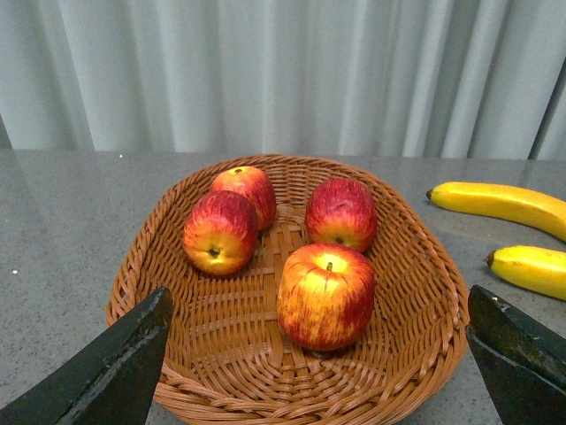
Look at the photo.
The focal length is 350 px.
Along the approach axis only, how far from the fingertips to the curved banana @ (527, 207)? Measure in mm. 299 mm more.
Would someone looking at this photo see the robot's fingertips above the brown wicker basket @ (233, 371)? Yes.
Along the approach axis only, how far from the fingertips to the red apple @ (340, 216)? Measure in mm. 196 mm more.
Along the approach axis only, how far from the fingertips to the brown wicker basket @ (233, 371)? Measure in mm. 78 mm more.
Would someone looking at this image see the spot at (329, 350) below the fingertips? Yes.
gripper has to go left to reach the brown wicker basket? Yes.
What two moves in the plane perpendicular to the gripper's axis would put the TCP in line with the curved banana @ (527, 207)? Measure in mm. You'd move 291 mm right and 134 mm down.
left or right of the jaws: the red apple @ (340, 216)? Right for the red apple @ (340, 216).
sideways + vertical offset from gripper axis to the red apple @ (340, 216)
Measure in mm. It's 43 mm right and 87 mm down.
